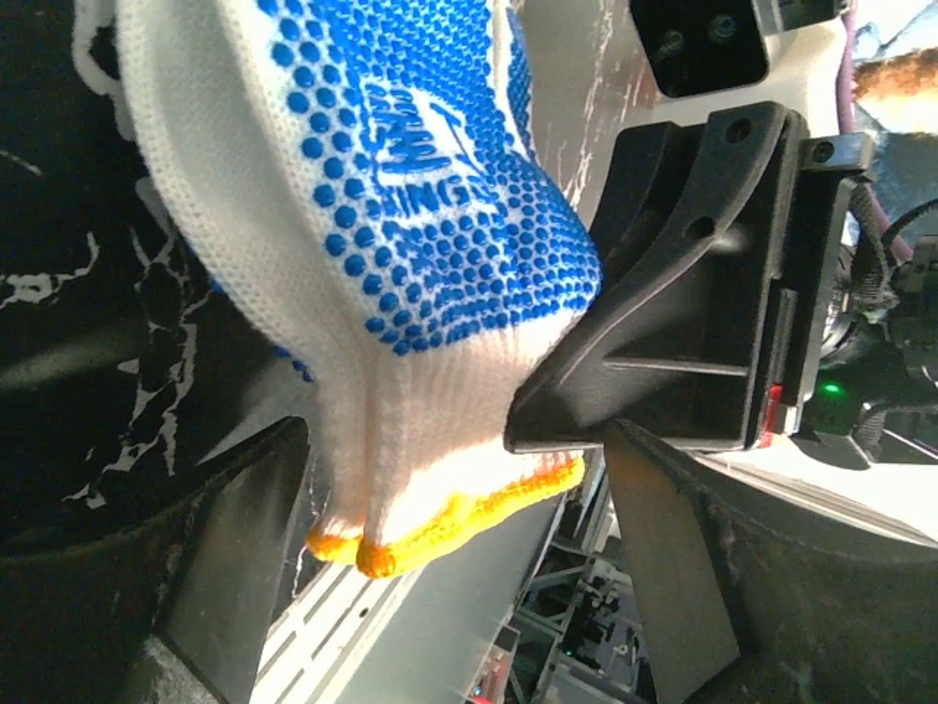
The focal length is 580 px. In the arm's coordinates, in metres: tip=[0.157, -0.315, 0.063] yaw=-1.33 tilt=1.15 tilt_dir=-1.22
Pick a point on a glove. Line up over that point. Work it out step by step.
Glove: at (337, 150)
Spot straight below the gripper: (455, 429)
Gap right in the image ~ -0.012 m
Gap up in the image ~ 0.077 m
Image right, in the arm's axes = (cos(yaw), sin(yaw)) = (cos(-1.33), sin(-1.33)) = (0.238, -0.971)
Image up, in the arm's axes = (-sin(yaw), cos(yaw)) = (0.971, 0.238)
Move = gap right * image right + gap up * image up = -0.012 * (0.238, -0.971) + 0.077 * (0.971, 0.238) = (0.072, 0.030) m
Target = tip + move = (0.157, -0.315) + (0.072, 0.030) = (0.229, -0.285) m
Distance to move = sqrt(0.072**2 + 0.030**2) = 0.078 m
Lined up before the move (within 0.02 m)? 0.078 >= 0.02, so no
